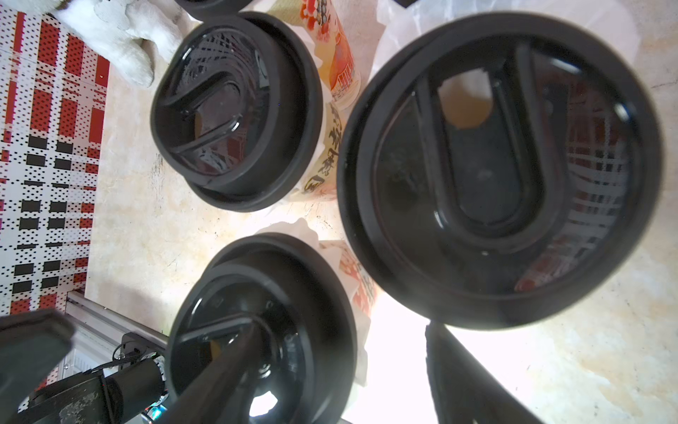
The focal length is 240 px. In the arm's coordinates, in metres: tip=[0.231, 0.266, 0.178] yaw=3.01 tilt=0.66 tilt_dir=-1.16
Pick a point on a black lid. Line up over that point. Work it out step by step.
Black lid: pixel (269, 283)
Spot straight below the gripper: (342, 343)
Offset right in the picture ~ -0.023 m
Offset up in the picture ~ 0.023 m
Picture right, in the arm's axes = (cos(yaw), sin(yaw)) = (cos(3.01), sin(3.01)) = (-0.991, 0.131)
Picture up, in the arm's axes = (-sin(yaw), cos(yaw)) = (-0.131, -0.991)
Move = offset right * picture right + offset up * picture up = -0.023 * (-0.991, 0.131) + 0.023 * (-0.131, -0.991) = (0.020, -0.026) m
Goal = tip + move = (0.231, 0.266) + (0.020, -0.026) = (0.251, 0.240) m
Length of the move = sqrt(0.020**2 + (-0.026)**2) = 0.033 m
Lined up to begin with (within 0.02 m)? 0.033 >= 0.02, so no
